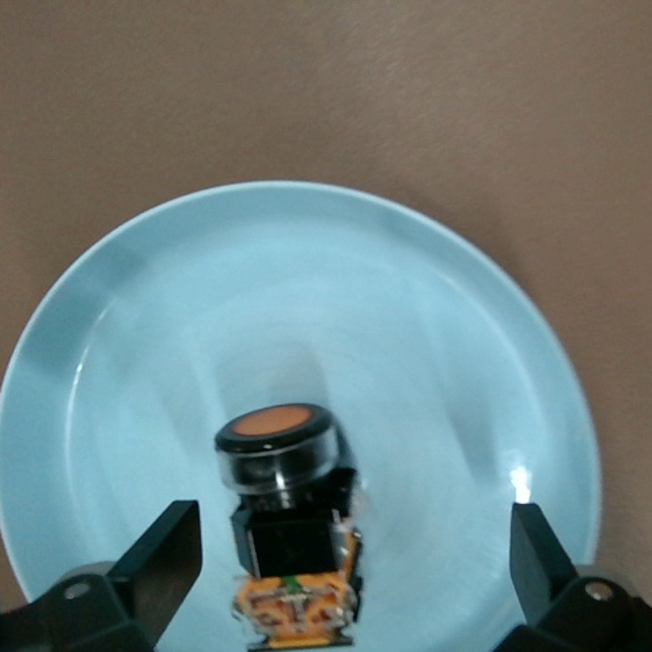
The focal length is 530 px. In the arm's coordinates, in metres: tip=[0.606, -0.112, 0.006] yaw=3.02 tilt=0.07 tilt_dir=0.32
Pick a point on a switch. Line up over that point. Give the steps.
Switch: pixel (291, 522)
Going straight down, the gripper lands at: (355, 530)
Gap right in the picture: about -0.016 m
Gap up in the picture: about 0.010 m
Picture right, in the arm's axes = (cos(yaw), sin(yaw)) = (cos(3.02), sin(3.02)) = (-0.993, 0.121)
Picture up, in the arm's axes = (-sin(yaw), cos(yaw)) = (-0.121, -0.993)
Move = gap right * picture right + gap up * picture up = -0.016 * (-0.993, 0.121) + 0.010 * (-0.121, -0.993) = (0.015, -0.012) m
Target = tip + move = (0.606, -0.112) + (0.015, -0.012) = (0.621, -0.124) m
Distance to move = sqrt(0.015^2 + (-0.012)^2) = 0.019 m
Lined up before moving (within 0.02 m)? 0.019 < 0.02, so yes
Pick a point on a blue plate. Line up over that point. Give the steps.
Blue plate: pixel (359, 300)
Going straight down, the gripper lands at: (355, 530)
Gap right in the picture: about 0.002 m
Gap up in the picture: about 0.071 m
Picture right, in the arm's axes = (cos(yaw), sin(yaw)) = (cos(3.02), sin(3.02)) = (-0.993, 0.121)
Picture up, in the arm's axes = (-sin(yaw), cos(yaw)) = (-0.121, -0.993)
Move = gap right * picture right + gap up * picture up = 0.002 * (-0.993, 0.121) + 0.071 * (-0.121, -0.993) = (-0.011, -0.070) m
Target = tip + move = (0.606, -0.112) + (-0.011, -0.070) = (0.595, -0.182) m
Distance to move = sqrt((-0.011)^2 + (-0.070)^2) = 0.071 m
Lined up before moving (within 0.02 m)? 0.071 >= 0.02, so no
